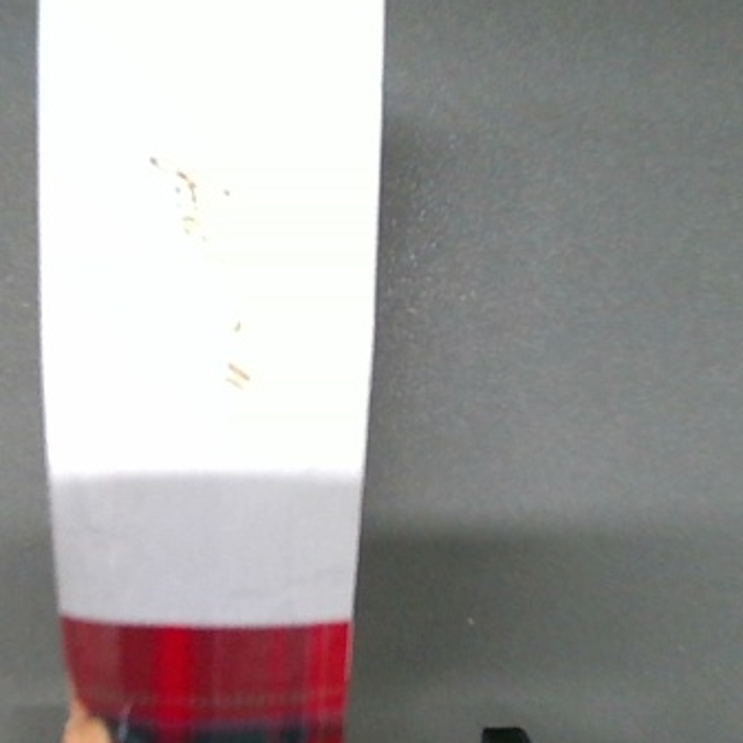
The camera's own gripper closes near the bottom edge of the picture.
Work out how far the gripper fingertips are from the red cookie box @ (210, 360).
(A) 13 cm
(B) 19 cm
(C) 9 cm
(D) 6 cm
Answer: C
